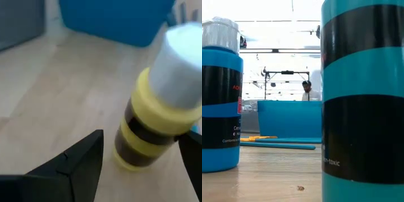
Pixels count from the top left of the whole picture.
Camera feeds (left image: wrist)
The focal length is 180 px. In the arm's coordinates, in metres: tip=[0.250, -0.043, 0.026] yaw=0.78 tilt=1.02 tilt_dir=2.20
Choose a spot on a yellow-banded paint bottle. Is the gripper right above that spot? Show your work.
Yellow-banded paint bottle: at (167, 121)
Spot straight below the gripper: (140, 134)
Error right in the picture ≈ 0.001 m
Error up in the picture ≈ -0.010 m (measured in the arm's xy plane; from this camera angle, the point appears above the landing spot)
Picture right, in the arm's axes = (cos(yaw), sin(yaw)) = (cos(0.78), sin(0.78)) = (0.711, 0.703)
Picture up, in the arm's axes = (-sin(yaw), cos(yaw)) = (-0.703, 0.711)
Move = error right × picture right + error up × picture up = 0.001 × (0.711, 0.703) + (-0.010) × (-0.703, 0.711) = (0.008, -0.006) m
New position = tip + move = (0.250, -0.043) + (0.008, -0.006) = (0.258, -0.049) m
Length of the move = √(0.008² + (-0.006)²) = 0.010 m
Lined up (within 0.02 m)? 0.010 < 0.02, so yes
